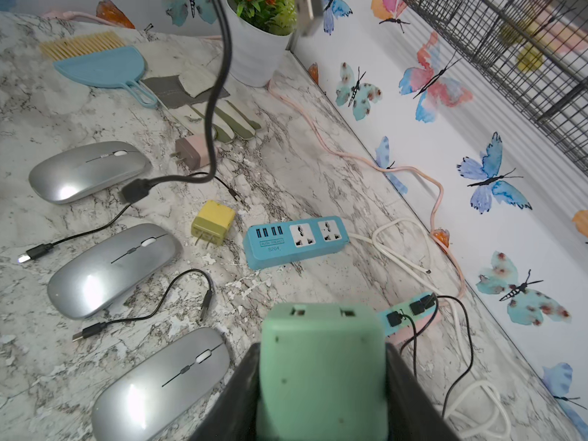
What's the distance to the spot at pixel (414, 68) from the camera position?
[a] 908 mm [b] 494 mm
[b] 494 mm
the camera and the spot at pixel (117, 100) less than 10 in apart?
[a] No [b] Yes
[a] No
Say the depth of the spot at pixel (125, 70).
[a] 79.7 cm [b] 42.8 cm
[b] 42.8 cm
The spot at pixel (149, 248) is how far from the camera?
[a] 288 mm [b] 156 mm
[a] 288 mm
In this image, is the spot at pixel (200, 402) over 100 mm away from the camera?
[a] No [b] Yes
[b] Yes
